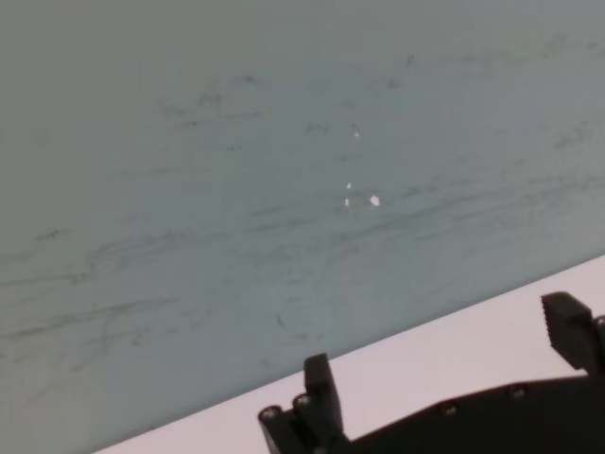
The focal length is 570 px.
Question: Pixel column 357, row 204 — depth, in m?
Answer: 0.480 meters.

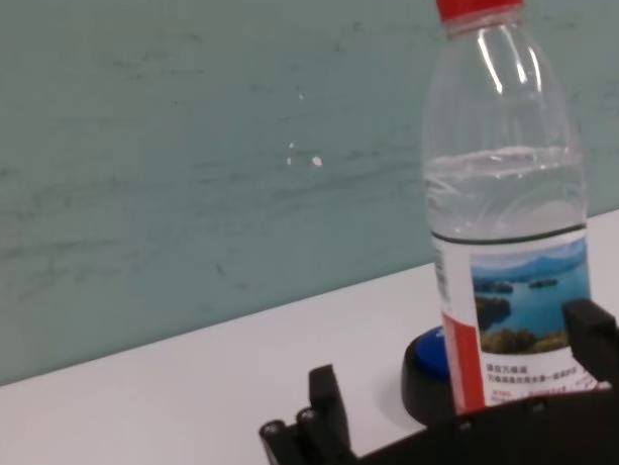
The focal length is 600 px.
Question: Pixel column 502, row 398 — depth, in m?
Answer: 0.244 meters.

